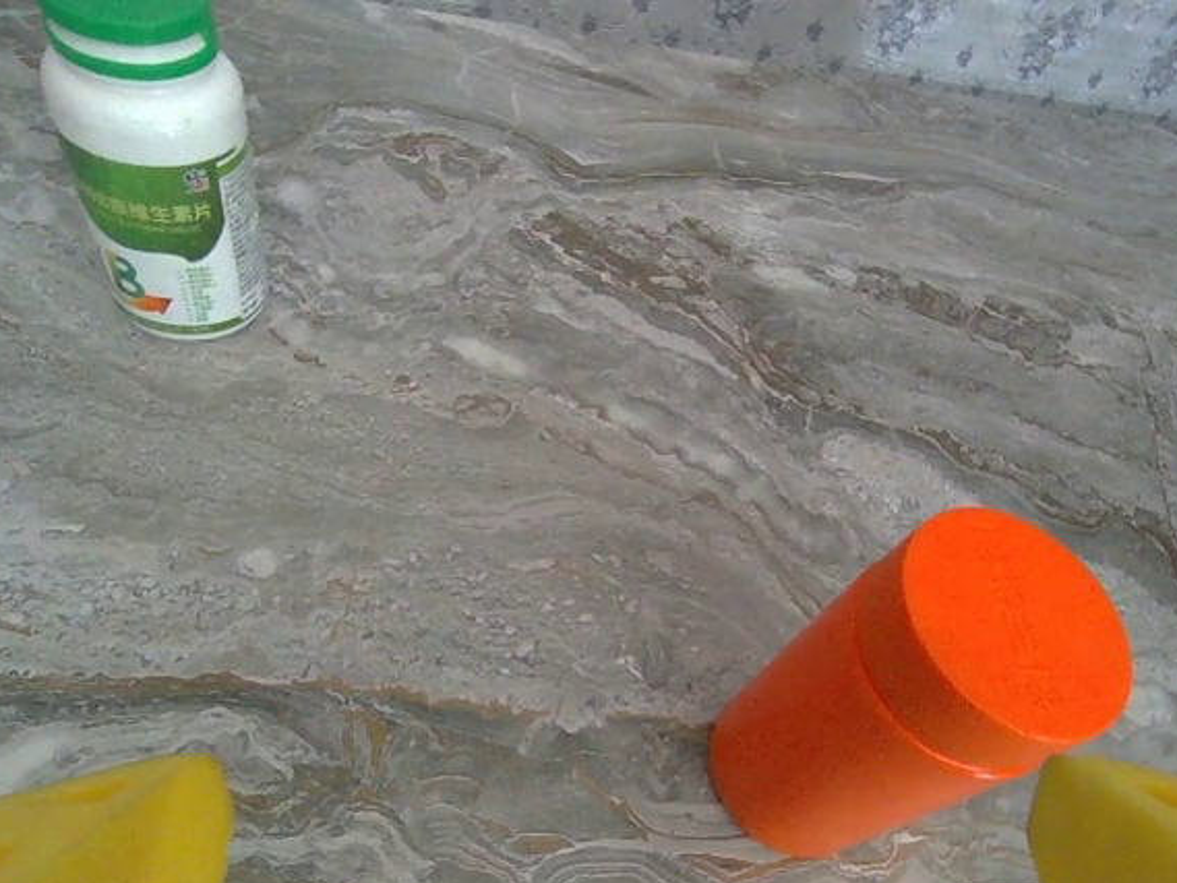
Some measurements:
If the image is read out row by row starting from the top, is the orange bottle at pixel column 973, row 656 reached after the white bottle at pixel column 145, row 98? Answer: Yes
Which arrow key, right or left, moves a cursor on this image from the white bottle at pixel column 145, row 98 toward the orange bottle at pixel column 973, row 656? Answer: Right
If the orange bottle at pixel column 973, row 656 and the white bottle at pixel column 145, row 98 were accidentally swapped, on which side of the white bottle at pixel column 145, row 98 would the orange bottle at pixel column 973, row 656 then be, left or right? Answer: Left
